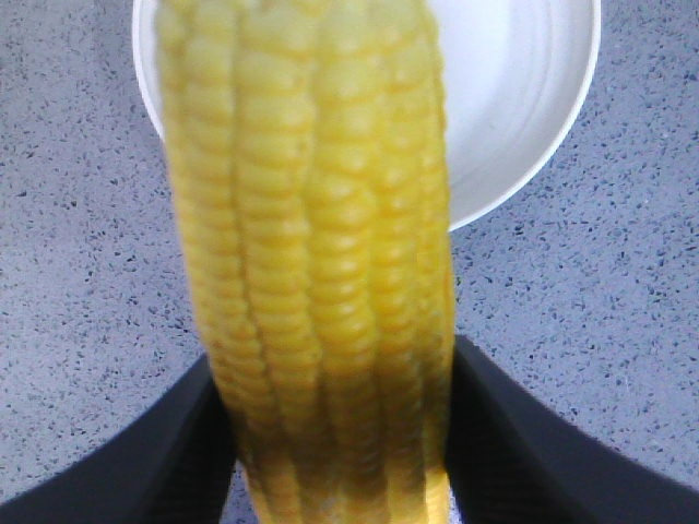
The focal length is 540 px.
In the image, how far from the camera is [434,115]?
8.0 centimetres

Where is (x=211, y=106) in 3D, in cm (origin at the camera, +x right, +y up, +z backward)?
(-1.6, 1.8, -7.1)

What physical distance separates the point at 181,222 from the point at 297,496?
0.054 meters

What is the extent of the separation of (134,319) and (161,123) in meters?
0.093

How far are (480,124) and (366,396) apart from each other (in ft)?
0.601

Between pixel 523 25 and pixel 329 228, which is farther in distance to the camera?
pixel 523 25

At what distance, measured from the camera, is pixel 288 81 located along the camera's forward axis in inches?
2.72

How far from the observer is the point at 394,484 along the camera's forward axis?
0.098 m

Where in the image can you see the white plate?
[524, 98]

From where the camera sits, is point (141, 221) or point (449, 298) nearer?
point (449, 298)

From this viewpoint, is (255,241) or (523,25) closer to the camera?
(255,241)

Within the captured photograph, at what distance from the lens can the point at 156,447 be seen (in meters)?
0.078

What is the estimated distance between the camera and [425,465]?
0.330 ft

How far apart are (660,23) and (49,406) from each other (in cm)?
33.0

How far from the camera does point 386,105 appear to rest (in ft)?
0.237

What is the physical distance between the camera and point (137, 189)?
0.260 metres

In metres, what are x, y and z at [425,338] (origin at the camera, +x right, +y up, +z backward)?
(0.015, -0.017, -0.091)

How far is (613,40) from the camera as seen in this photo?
24.4 cm
